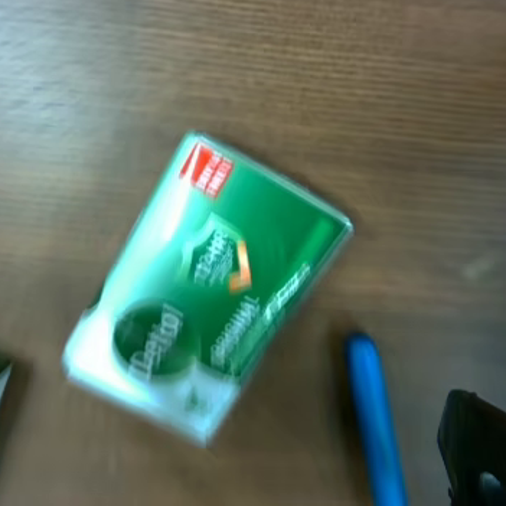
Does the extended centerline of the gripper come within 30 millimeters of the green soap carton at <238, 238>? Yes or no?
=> yes
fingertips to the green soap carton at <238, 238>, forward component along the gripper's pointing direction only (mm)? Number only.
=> 53
